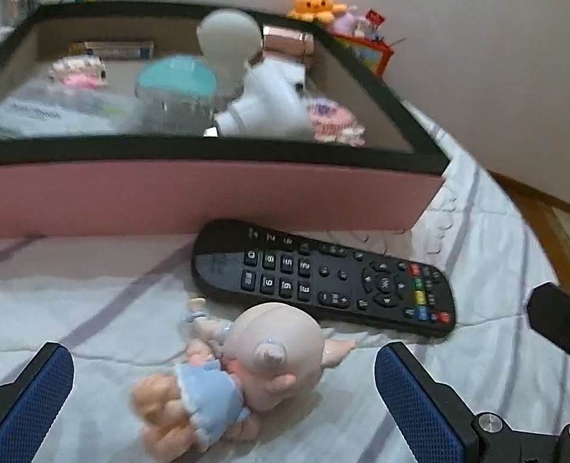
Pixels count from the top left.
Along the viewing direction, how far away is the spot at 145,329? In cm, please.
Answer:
14.0
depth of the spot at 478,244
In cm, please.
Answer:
25.2
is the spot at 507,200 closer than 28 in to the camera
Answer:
yes
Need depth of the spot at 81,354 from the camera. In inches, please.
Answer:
4.8
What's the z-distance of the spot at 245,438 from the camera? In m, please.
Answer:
0.122
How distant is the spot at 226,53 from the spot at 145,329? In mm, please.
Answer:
199
